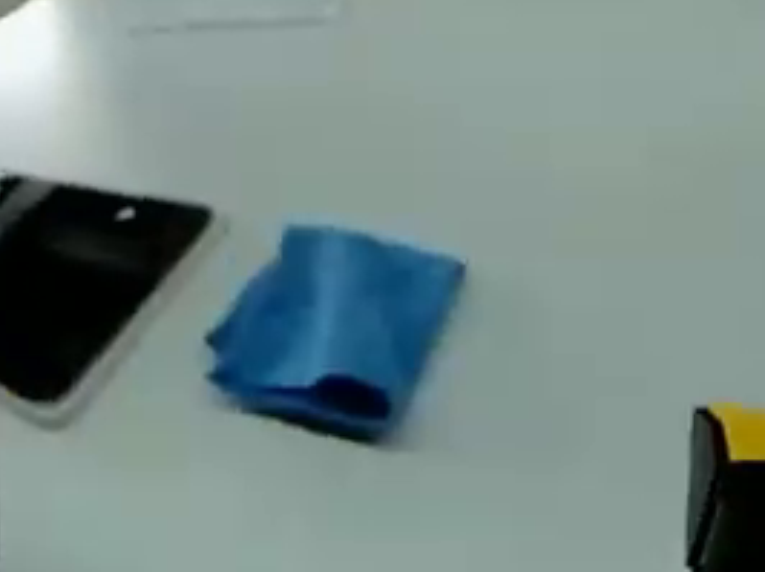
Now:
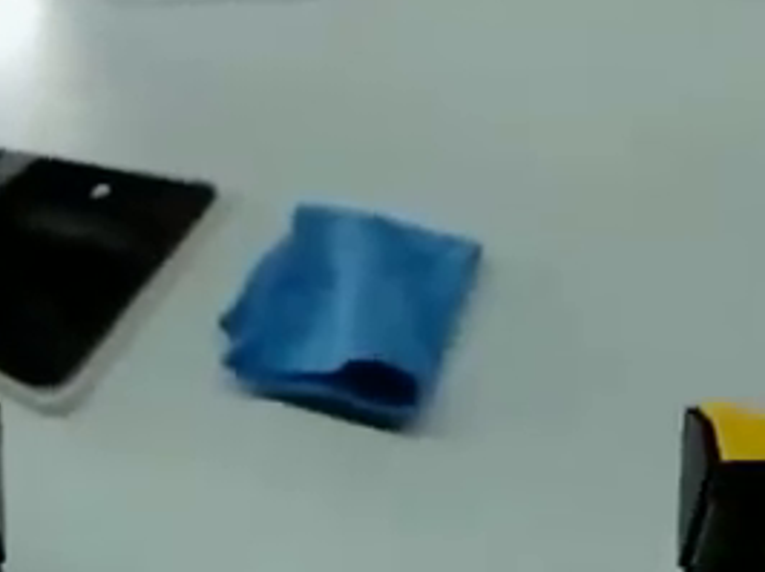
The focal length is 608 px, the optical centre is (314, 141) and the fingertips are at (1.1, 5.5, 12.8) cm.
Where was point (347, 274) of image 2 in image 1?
[327, 293]
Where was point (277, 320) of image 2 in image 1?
[260, 337]
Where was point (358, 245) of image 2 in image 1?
[339, 265]
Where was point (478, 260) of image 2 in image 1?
[462, 276]
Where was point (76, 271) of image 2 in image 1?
[85, 291]
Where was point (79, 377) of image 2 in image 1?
[76, 393]
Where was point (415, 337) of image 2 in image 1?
[390, 353]
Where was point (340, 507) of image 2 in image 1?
[316, 516]
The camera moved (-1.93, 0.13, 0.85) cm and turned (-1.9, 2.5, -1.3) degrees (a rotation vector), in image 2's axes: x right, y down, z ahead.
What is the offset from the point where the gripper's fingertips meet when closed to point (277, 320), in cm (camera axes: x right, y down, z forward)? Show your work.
In image 1: (260, 337)
Lens distortion: small
Corrected for the turn = (260, 337) rotated by (1.9, -2.5, 1.3) degrees = (230, 314)
Disparity in x = 230 − 277 = -47 px
Pixels from centre = 230 − 314 = -84 px
Depth = (focal length × move right − pixels from centre × move ahead) / disparity = (608 × (-1.93) − (-84) × 0.85) / (-47) = (-1173.44 − (-71.4)) / (-47) = -1102.04 / (-47) = 23.4 cm
Right of the camera ≈ -1.5 cm
Down from the camera ≈ 7.1 cm
From the fingertips = (right, down, depth) − fingertips = (-1.5, 7.1, 23.4) − (1.1, 5.5, 12.8) = (-2.6, 1.6, 10.6) cm
If I closed now, would that point be between the fingertips? no
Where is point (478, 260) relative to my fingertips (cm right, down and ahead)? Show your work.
In image 1: (462, 276)
Lens distortion: small
Corrected for the turn = (462, 276) rotated by (1.9, -2.5, 1.3) degrees = (430, 257)
Disparity in x = 430 − 478 = -48 px
Pixels from centre = 430 − 314 = 116 px
Depth = (focal length × move right − pixels from centre × move ahead) / disparity = (608 × (-1.93) − 116 × 0.85) / (-48) = (-1173.44 − 98.6) / (-48) = -1272.04 / (-48) = 26.5 cm
Right of the camera ≈ 7.4 cm
Down from the camera ≈ 5.4 cm
From the fingertips = (right, down, depth) − fingertips = (7.4, 5.4, 26.5) − (1.1, 5.5, 12.8) = (6.3, -0.1, 13.7) cm
If I closed now, would that point be between the fingertips? no
